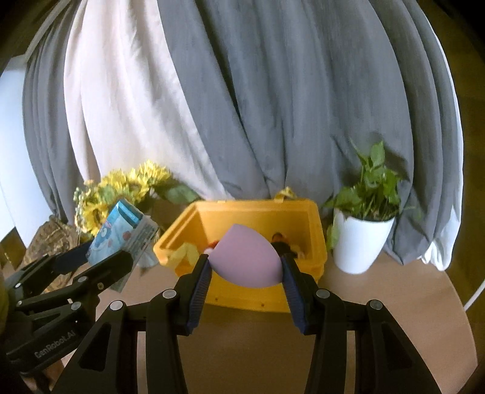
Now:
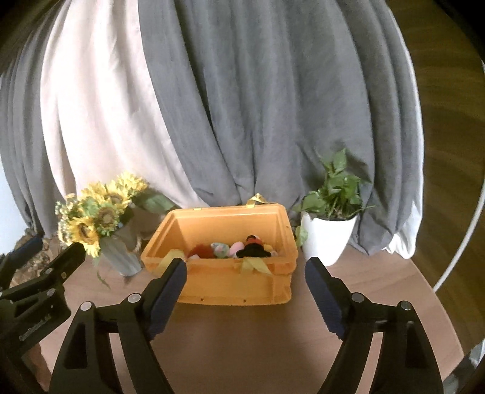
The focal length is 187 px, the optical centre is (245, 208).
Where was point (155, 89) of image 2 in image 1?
[179, 78]
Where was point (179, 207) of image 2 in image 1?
[203, 199]
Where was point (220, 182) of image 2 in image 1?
[247, 174]
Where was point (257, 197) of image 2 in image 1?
[286, 191]
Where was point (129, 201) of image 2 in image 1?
[148, 189]
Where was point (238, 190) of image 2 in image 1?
[267, 183]
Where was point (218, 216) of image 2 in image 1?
[243, 210]
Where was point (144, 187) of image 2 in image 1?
[166, 176]
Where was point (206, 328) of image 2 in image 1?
[216, 331]
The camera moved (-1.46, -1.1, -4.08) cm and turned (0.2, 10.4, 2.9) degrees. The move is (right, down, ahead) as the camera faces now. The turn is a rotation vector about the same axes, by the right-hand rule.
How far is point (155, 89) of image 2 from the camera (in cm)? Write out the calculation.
In image 1: (179, 78)
Lens distortion: too large to triangulate
Depth by eye ≈ 39.9 cm
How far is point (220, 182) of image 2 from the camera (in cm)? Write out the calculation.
In image 1: (247, 174)
Lens distortion: small
With the camera's turn undone = (247, 174) rotated by (-0.2, -10.4, -2.9) degrees = (211, 175)
Shift in x = 211 − 220 = -9 px, too small to triangulate
Depth by eye ≈ 48.9 cm
